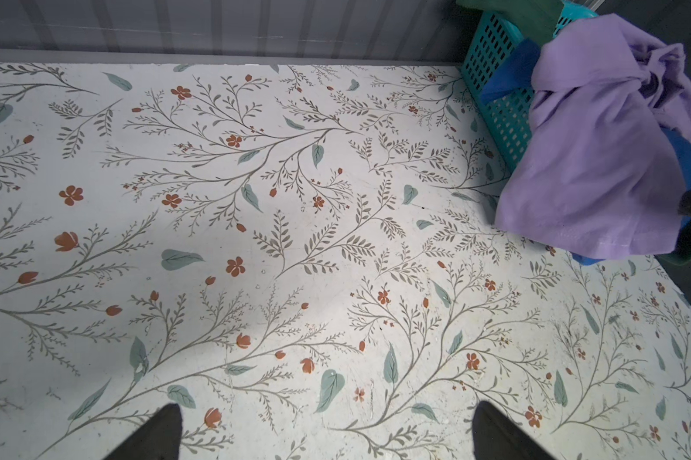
[request] If the gripper has to get closer to the blue cloth at (513, 76), which way should it move vertically in the image, down or up?
[reply] up
[request] Say whether the purple cloth at (591, 194) appears up or down from the blue cloth at (513, 76) in the image.
[reply] down
[request] Would a leftward move of the gripper carry it toward the purple cloth at (591, 194)?
[reply] nope
[request] Left or right: which lateral move takes the gripper toward the blue cloth at (513, 76)?
[reply] right
